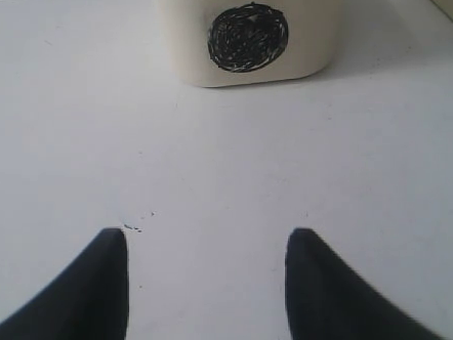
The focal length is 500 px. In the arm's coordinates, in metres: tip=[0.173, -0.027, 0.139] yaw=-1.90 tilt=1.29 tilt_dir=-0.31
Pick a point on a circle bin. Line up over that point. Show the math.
Circle bin: pixel (172, 20)
Going straight down, the gripper lands: below the image
Gap right in the image ≈ -0.027 m
Gap up in the image ≈ 0.281 m
Image right, in the arm's axes = (cos(yaw), sin(yaw)) = (cos(-1.90), sin(-1.90)) = (-0.323, -0.946)
Image up, in the arm's axes = (-sin(yaw), cos(yaw)) = (0.946, -0.323)
Move = gap right × image right + gap up × image up = -0.027 × (-0.323, -0.946) + 0.281 × (0.946, -0.323) = (0.275, -0.065) m
Goal = tip + move = (0.173, -0.027) + (0.275, -0.065) = (0.448, -0.092) m
Length of the move = √(0.275² + (-0.065)²) = 0.283 m
Already lined up (within 0.02 m)? 0.283 ≥ 0.02, so no
